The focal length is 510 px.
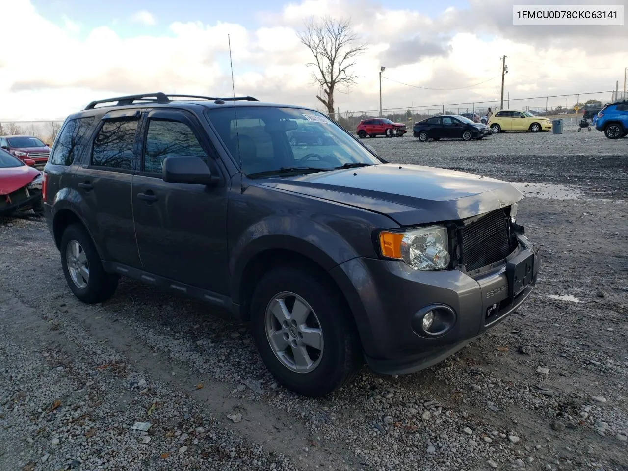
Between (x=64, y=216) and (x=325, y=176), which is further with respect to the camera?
(x=64, y=216)

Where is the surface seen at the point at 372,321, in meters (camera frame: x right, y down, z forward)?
(0.32, 0.46, 2.74)

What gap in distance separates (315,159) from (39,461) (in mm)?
2641

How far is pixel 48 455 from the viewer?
2.80 m

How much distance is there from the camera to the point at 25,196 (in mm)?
10141

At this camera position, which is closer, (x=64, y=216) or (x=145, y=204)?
(x=145, y=204)

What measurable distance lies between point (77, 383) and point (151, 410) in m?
0.74

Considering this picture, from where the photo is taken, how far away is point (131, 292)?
5453 mm

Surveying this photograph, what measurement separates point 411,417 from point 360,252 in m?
1.07

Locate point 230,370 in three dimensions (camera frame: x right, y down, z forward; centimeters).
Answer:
(-60, 98, 365)

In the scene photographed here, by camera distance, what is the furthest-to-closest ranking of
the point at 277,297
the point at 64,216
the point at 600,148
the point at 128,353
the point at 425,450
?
the point at 600,148 → the point at 64,216 → the point at 128,353 → the point at 277,297 → the point at 425,450

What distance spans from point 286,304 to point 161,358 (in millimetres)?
1288

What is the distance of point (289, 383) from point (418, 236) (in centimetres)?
131

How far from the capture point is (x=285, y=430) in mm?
2938

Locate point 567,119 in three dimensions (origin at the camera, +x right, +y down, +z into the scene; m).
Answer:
(23.58, -10.78, 46.94)

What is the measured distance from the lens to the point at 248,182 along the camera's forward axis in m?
3.41

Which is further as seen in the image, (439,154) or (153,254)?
(439,154)

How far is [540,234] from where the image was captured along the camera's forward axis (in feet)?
22.9

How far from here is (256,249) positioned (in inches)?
127

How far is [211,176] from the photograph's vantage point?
347 centimetres

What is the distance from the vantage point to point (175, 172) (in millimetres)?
3277

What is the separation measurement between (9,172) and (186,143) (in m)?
7.97

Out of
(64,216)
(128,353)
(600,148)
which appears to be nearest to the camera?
(128,353)
